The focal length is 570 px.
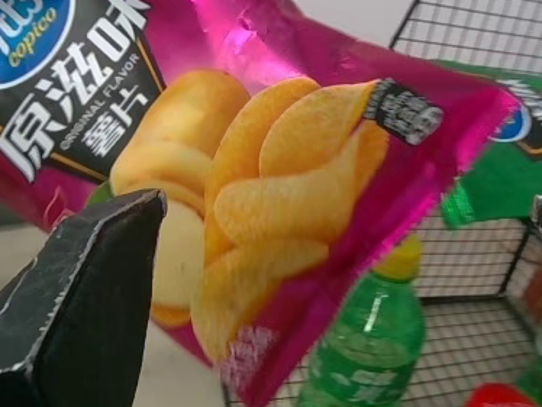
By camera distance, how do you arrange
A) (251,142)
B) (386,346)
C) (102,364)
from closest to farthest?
(102,364) < (251,142) < (386,346)

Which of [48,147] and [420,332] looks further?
[420,332]

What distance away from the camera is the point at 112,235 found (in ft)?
0.26

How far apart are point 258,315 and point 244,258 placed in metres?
0.01

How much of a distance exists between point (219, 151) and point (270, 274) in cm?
3.2

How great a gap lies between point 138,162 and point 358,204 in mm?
61

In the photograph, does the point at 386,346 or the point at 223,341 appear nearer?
the point at 223,341

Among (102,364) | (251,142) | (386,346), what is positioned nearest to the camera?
(102,364)

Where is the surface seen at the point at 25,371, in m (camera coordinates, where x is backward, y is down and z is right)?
(-0.061, 0.017, -0.024)

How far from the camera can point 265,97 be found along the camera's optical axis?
0.13 meters

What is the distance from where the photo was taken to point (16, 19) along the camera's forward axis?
0.564 ft

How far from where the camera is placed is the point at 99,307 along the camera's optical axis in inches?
2.91

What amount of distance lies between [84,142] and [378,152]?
0.09 m

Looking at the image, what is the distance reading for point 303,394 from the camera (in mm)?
347

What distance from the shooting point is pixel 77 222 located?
82mm

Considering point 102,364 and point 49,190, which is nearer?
point 102,364

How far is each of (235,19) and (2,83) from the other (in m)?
0.08

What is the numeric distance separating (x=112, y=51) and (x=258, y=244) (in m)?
0.07

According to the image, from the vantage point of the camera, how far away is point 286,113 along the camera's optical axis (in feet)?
0.42

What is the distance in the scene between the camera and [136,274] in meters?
0.09

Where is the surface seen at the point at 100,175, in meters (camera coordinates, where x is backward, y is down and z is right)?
(-0.161, -0.008, -0.046)

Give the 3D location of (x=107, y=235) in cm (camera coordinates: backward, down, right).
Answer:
(-7.9, 0.4, -2.1)

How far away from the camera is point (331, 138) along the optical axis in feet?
0.41
